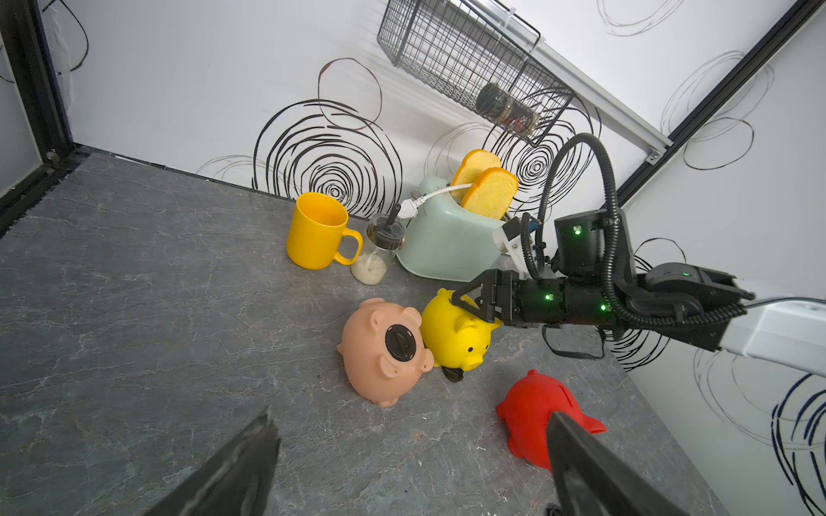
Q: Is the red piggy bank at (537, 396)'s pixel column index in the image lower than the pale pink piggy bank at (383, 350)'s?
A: no
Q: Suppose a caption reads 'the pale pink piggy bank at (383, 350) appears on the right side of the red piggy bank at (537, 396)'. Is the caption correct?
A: no
